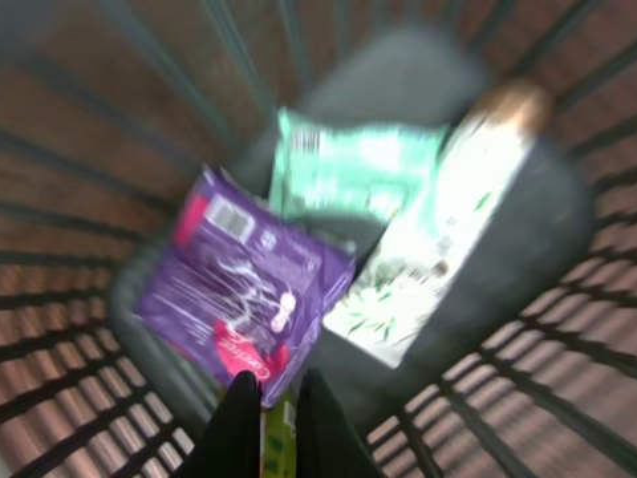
Relative to the gripper, the glossy purple foil snack packet is on the left.
The lateral offset of the white leaf-printed pack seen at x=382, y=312 from the gripper fingertips is 80 millimetres right.
I need to move sideways to line up with the striped barcode seen at x=226, y=217, and the move is 31 millimetres left.
